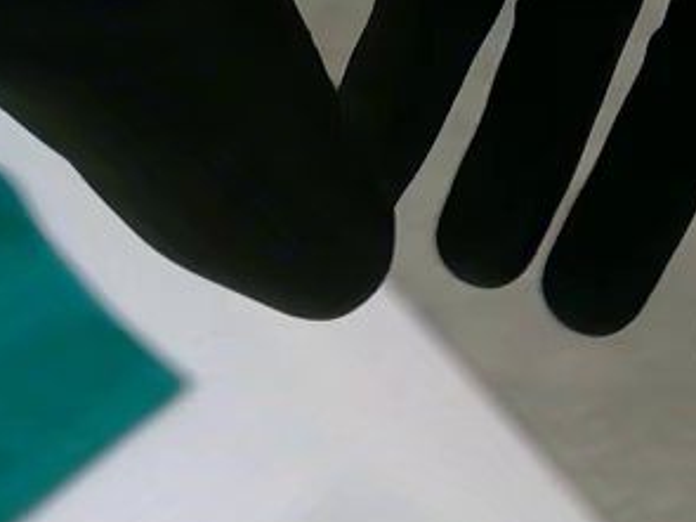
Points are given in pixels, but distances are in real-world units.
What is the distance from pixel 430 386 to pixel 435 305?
0.289 ft

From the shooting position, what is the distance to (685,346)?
0.66m

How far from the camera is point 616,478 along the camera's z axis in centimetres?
70.6

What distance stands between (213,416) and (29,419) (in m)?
0.10

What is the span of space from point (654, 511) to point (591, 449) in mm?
70

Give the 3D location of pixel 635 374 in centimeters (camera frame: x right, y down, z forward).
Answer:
(21.8, 8.5, 68.1)

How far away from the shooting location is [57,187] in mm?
579

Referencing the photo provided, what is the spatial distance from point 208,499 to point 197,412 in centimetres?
5.5

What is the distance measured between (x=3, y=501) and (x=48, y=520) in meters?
0.02

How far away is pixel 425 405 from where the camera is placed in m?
0.67

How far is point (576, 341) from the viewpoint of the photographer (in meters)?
0.70

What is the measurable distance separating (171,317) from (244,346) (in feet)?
0.16

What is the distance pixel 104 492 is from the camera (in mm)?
454

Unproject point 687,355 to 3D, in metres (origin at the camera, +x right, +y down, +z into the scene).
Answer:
(0.251, 0.069, 0.660)

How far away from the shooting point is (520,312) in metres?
0.72

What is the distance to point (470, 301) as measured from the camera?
73.9 cm

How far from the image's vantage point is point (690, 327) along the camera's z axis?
25.85 inches

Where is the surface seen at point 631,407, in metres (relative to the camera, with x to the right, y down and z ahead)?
(0.217, 0.112, 0.689)
